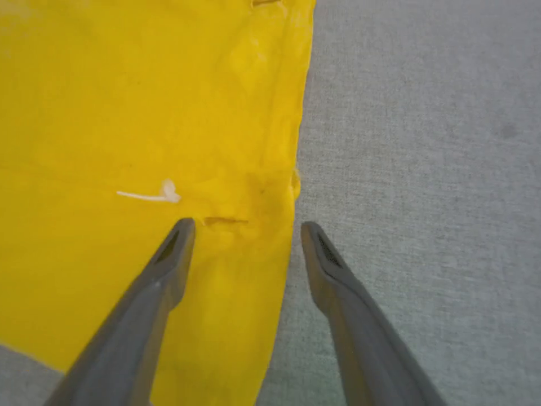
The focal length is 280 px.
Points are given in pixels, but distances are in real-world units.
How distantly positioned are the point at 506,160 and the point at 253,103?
0.13 metres

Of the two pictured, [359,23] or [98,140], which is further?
[359,23]

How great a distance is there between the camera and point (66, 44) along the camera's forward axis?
17.3 cm

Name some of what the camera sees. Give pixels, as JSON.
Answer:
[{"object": "small white thread", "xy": [171, 198]}]

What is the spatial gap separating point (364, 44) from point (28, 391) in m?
0.24

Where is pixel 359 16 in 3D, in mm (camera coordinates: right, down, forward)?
(59, -124, 190)

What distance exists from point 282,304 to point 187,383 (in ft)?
0.15

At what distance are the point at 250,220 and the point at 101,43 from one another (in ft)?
0.54

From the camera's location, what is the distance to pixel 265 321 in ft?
0.36

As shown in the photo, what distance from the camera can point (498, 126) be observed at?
6.00 inches

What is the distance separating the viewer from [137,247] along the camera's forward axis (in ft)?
0.39

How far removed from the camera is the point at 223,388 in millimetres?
101

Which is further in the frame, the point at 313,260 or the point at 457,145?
the point at 457,145

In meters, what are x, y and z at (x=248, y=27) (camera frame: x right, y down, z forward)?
(-0.014, -0.112, 0.176)

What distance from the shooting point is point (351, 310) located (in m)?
0.07

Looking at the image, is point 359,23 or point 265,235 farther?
point 359,23

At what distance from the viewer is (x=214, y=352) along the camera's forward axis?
104 millimetres

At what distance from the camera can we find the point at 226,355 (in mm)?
104
